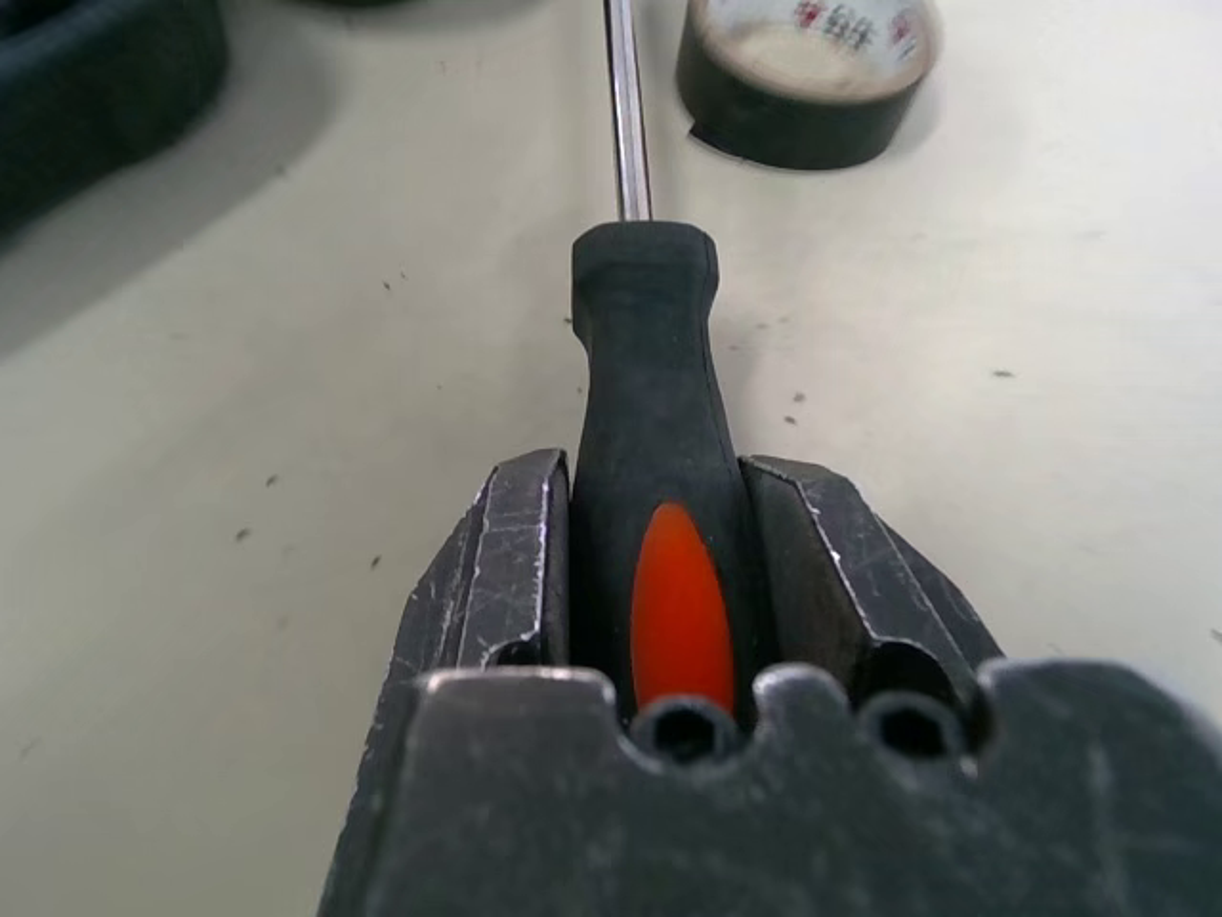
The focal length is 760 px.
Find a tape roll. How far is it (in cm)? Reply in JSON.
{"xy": [806, 67], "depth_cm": 14.7}
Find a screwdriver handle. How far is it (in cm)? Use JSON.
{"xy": [653, 404], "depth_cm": 9.4}
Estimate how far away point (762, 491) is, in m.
0.090
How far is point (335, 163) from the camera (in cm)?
14.5
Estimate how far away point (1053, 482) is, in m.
0.119
